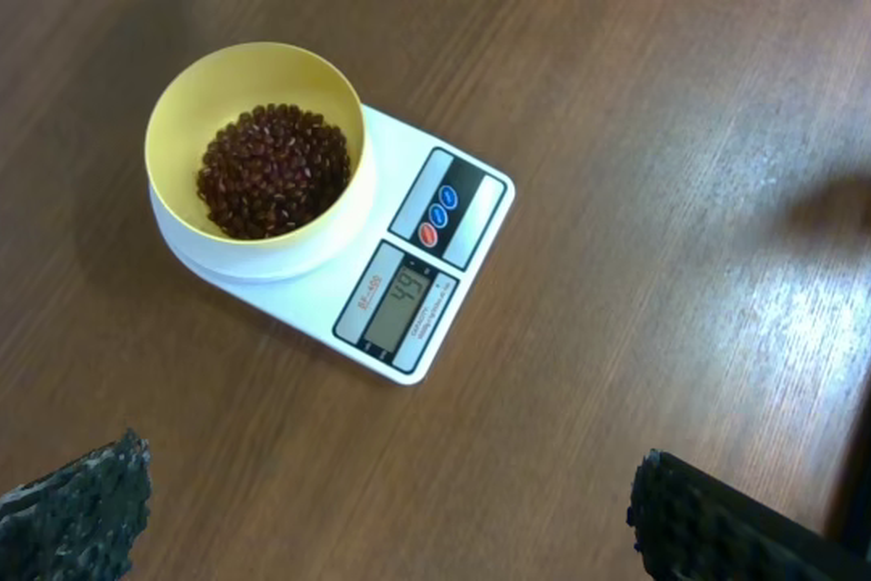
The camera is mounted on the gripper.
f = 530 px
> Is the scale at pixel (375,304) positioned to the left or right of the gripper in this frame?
Left, that's it.
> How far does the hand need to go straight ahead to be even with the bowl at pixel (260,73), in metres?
About 0.264 m along the axis.
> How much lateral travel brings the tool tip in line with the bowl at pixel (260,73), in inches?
My estimate is 3.2 in to the left.
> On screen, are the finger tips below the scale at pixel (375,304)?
Yep.
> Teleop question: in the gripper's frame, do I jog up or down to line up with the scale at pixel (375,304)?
It's down in the gripper's frame.
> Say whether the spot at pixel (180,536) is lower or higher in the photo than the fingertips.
In the photo, the spot at pixel (180,536) appears lower than the fingertips.
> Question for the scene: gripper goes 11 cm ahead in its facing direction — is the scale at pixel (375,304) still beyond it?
yep
